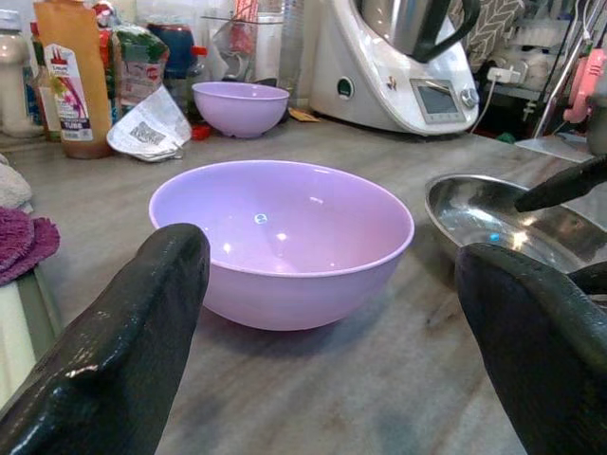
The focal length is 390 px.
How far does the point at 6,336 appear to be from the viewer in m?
0.17

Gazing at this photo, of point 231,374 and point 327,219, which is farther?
point 327,219

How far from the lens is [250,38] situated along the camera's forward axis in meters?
0.65

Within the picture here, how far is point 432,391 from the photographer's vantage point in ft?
0.62

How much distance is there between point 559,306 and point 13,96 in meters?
0.55

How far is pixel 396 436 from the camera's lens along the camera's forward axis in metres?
0.17

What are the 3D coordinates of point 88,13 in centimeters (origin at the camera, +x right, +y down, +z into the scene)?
(-21.6, -20.7, 37.4)

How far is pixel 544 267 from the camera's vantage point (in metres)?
0.08

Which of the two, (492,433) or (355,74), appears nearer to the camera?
(492,433)

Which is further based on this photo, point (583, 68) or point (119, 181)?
point (583, 68)

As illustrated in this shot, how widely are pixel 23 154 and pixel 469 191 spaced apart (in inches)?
18.03

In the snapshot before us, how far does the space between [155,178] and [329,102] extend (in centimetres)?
41.4

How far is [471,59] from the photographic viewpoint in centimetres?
91.7

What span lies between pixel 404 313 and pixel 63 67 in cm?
39.4

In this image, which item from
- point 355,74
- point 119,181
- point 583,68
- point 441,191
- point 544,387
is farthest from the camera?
point 583,68

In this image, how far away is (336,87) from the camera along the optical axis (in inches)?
27.02

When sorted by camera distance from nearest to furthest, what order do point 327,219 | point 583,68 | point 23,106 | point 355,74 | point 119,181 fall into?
point 327,219, point 119,181, point 23,106, point 355,74, point 583,68

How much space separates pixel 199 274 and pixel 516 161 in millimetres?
659

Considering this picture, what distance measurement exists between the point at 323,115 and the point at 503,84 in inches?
18.61

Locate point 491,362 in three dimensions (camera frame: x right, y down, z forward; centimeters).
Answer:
(4.1, 3.1, 8.6)

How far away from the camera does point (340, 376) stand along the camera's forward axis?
0.19 metres

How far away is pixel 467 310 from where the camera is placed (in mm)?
97

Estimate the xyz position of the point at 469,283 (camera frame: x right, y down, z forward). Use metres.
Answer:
(0.040, 0.015, 0.094)
